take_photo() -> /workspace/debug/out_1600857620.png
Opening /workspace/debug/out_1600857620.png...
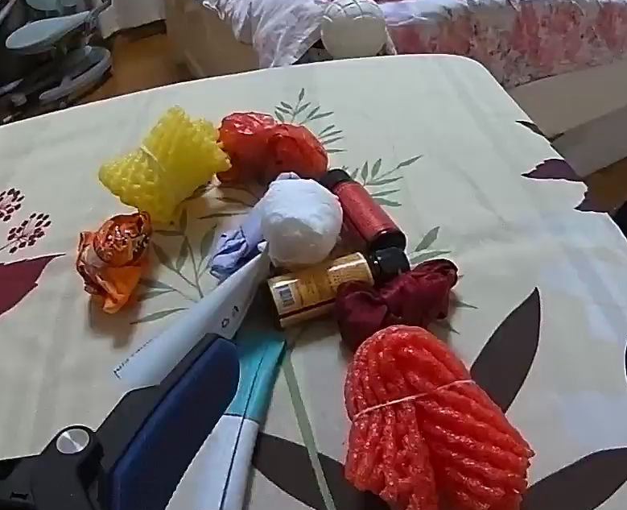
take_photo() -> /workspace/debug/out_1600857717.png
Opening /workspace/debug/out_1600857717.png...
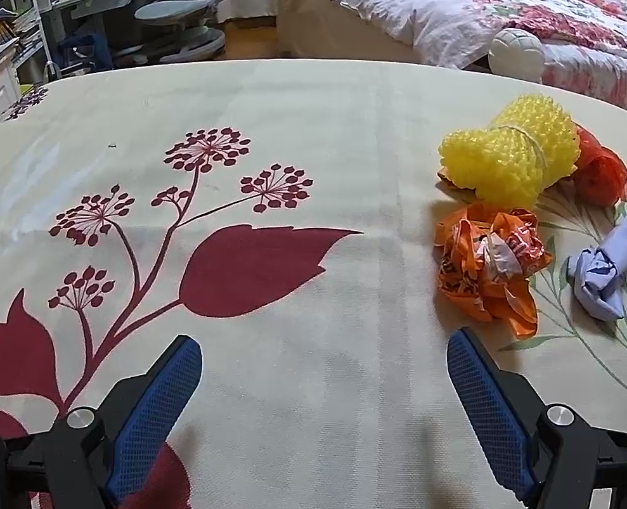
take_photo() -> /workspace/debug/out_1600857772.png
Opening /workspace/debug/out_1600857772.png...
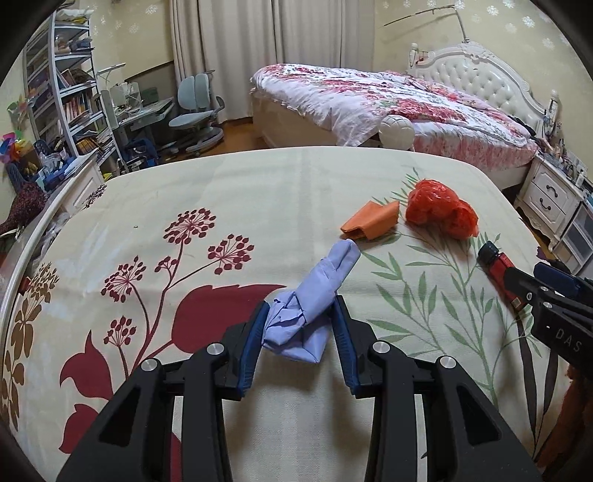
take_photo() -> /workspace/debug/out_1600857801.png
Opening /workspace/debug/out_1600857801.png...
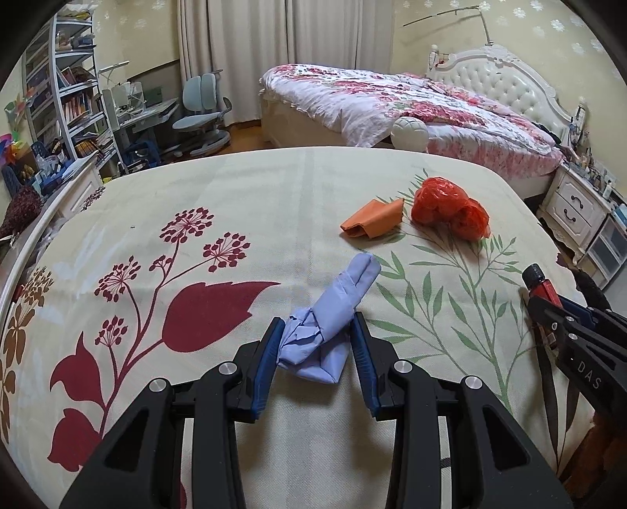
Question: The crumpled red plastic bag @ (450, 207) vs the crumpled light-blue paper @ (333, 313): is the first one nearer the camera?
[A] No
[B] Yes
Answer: A

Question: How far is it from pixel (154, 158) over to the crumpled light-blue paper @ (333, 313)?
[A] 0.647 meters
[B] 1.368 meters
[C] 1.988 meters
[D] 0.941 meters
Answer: C

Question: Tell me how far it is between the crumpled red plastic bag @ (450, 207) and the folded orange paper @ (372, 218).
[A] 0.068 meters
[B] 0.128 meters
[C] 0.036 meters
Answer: A

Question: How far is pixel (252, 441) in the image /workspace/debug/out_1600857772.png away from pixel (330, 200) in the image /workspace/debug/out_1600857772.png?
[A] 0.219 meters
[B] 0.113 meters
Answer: A

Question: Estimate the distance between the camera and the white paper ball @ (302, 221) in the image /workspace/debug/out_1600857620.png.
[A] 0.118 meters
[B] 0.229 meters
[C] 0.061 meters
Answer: B

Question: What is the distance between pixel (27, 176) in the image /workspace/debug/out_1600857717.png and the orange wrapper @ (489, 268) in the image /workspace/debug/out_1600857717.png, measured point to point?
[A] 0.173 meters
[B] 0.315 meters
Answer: B

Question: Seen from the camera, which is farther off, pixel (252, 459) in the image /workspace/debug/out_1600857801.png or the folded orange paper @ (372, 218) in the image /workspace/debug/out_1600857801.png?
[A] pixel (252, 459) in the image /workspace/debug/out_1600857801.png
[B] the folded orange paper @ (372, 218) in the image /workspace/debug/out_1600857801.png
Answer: B

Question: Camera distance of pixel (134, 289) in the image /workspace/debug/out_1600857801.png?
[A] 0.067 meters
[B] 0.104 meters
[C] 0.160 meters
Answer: C

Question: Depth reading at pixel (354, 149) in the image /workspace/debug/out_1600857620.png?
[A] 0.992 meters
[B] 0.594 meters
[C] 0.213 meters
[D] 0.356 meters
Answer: D

